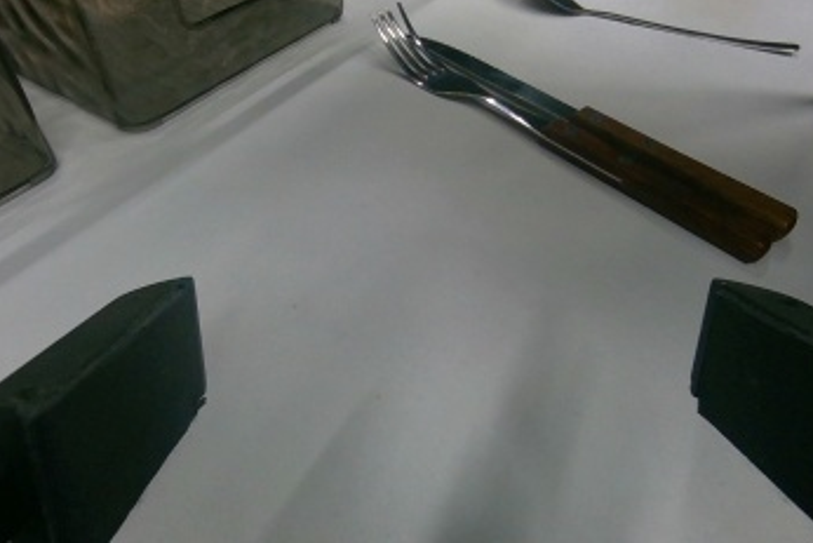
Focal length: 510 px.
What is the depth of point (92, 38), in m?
0.178
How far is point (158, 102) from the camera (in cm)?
20.7
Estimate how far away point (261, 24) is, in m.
0.237
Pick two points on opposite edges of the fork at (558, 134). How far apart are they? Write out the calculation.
Real span ≈ 20.9 cm
Endpoints: (380, 36), (767, 250)
Span in pixels = √((767 − 380)² + (250 − 36)²) = 442 px
